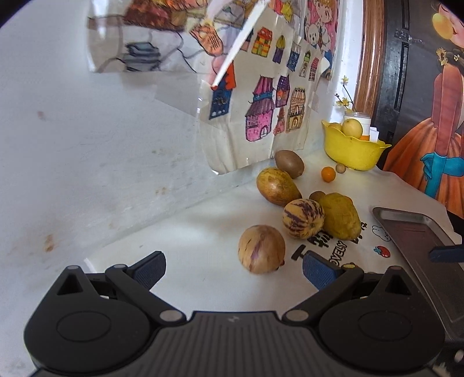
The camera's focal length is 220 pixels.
1. Estimate depth: the yellow bowl. Use cm. Format: JSON
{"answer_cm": 49.0}
2. Determine the physical width of the small brown fruit at (261, 245). Use cm. Format: JSON
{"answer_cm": 4.6}
3. Find the depth of the small brown fruit at (261, 245). Use cm. Format: JSON
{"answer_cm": 19.7}
4. Compare the metal tray with the brown striped melon at (303, 217): which one is closer to the camera? Format: JSON
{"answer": "brown striped melon"}
